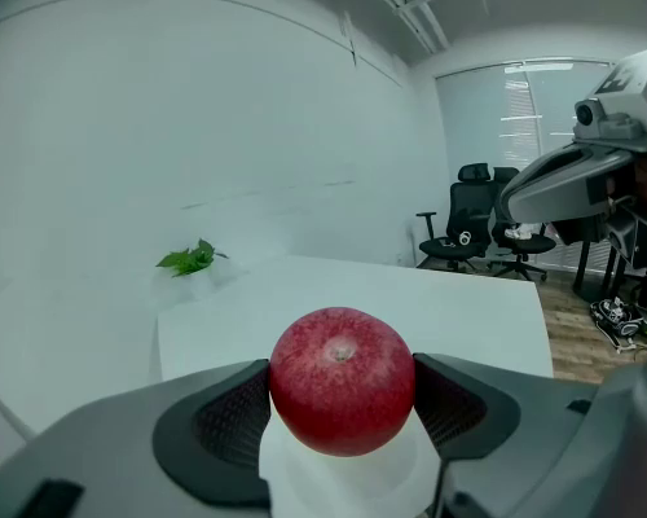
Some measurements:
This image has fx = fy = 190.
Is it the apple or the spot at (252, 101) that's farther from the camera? Checking the apple against the spot at (252, 101), the farther from the camera turns out to be the spot at (252, 101).
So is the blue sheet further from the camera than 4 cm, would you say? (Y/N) No blue sheet in view, so I can't say.
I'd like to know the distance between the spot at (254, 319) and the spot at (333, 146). Taking depth into account, the spot at (254, 319) and the spot at (333, 146) are 105.3 cm apart.
